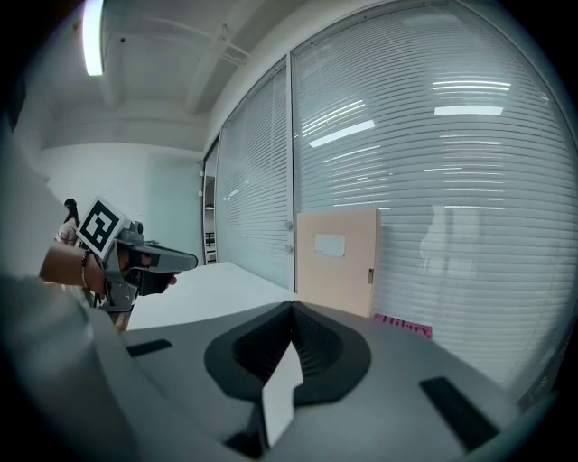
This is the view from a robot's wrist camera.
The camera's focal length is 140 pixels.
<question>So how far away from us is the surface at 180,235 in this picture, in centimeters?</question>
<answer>About 173 cm.</answer>
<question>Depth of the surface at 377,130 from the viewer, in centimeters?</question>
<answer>About 31 cm from the camera.</answer>
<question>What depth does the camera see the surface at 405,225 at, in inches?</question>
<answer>Depth: 12 in.</answer>
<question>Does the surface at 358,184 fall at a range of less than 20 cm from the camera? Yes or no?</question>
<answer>no</answer>
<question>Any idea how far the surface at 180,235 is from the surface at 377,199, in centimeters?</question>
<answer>My estimate is 236 cm.</answer>
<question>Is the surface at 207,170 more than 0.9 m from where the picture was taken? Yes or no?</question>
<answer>yes</answer>
